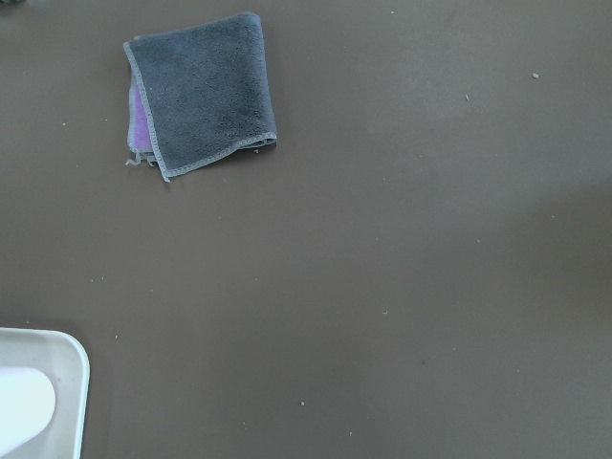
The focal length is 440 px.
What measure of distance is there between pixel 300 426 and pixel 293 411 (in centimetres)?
1.2

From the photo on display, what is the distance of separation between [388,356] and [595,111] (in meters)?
0.25

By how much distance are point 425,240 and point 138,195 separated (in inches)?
9.75

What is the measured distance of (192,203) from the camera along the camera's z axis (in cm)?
38.1

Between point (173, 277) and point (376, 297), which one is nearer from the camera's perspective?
point (376, 297)

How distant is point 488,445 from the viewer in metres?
0.32

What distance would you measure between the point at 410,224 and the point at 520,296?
9.8 cm

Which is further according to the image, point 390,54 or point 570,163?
point 390,54

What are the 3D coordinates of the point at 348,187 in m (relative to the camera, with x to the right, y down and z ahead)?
(0.034, -0.033, 0.366)

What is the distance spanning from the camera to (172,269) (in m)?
0.37

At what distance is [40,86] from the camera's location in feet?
1.38

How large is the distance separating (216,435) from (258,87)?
0.29 m

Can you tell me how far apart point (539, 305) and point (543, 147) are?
0.408 feet

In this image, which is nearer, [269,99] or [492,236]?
[492,236]

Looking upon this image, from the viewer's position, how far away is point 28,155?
0.41 metres

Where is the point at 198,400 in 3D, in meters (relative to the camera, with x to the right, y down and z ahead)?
(-0.087, 0.137, 0.352)

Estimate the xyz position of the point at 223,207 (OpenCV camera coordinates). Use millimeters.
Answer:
(-72, -18, 377)

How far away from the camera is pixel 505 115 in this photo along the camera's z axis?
359mm

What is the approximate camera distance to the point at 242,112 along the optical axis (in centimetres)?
37.5

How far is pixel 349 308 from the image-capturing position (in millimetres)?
349

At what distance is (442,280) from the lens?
0.34 metres
